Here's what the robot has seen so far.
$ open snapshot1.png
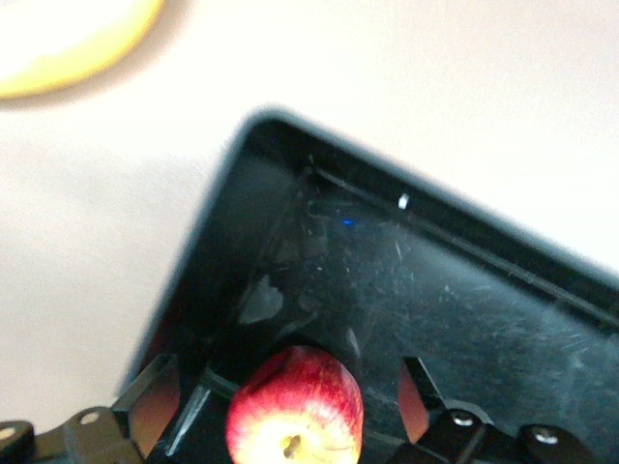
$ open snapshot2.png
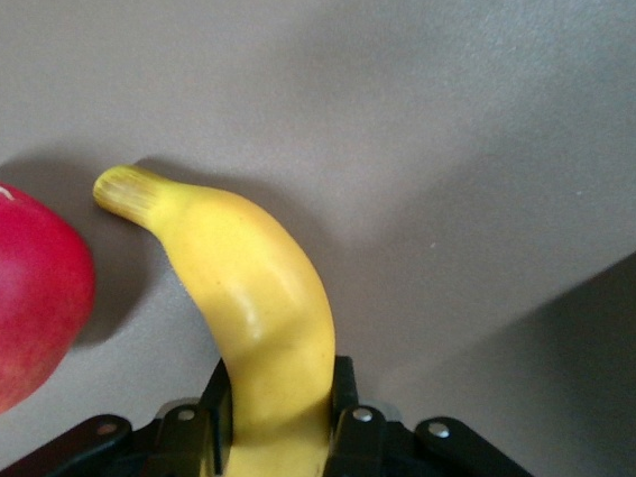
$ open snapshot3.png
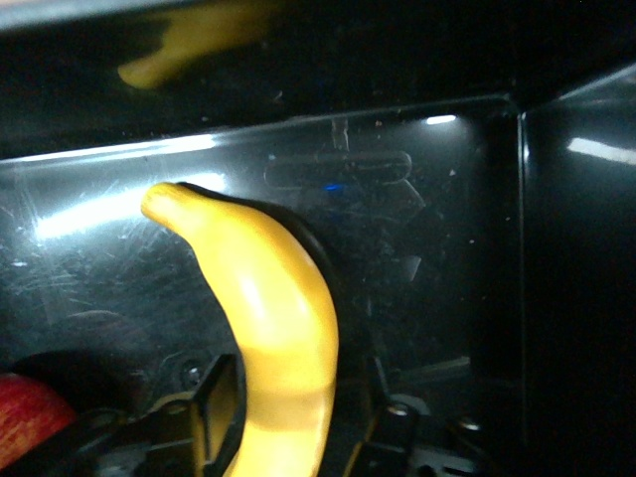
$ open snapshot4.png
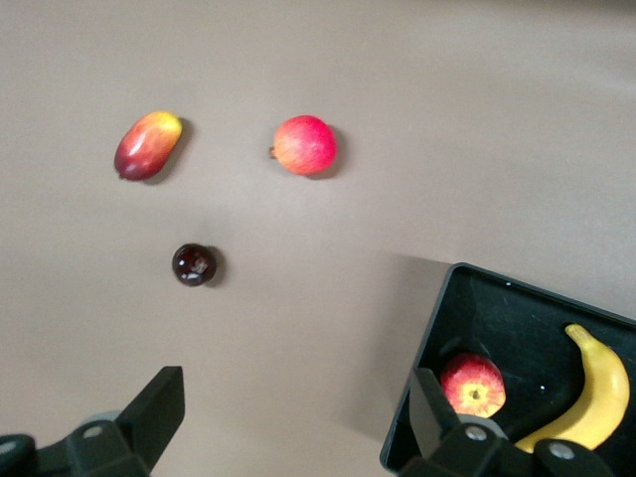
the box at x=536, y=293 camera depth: 46.1 cm
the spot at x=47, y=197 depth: 64.9 cm
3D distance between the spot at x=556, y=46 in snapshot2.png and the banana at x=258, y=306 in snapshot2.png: 13.0 cm
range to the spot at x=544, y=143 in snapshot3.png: 14.0 cm
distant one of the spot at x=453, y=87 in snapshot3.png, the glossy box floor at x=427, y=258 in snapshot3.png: The glossy box floor at x=427, y=258 in snapshot3.png
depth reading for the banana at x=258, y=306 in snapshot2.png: 12.8 cm
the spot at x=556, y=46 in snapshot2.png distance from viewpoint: 14.5 cm
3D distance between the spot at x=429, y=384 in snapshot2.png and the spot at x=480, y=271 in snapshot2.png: 4.9 cm
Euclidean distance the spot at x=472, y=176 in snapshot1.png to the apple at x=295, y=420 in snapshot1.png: 16.5 cm
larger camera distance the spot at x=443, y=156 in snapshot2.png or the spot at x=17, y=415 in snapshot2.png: The spot at x=17, y=415 in snapshot2.png
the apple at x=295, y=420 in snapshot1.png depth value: 17.3 cm
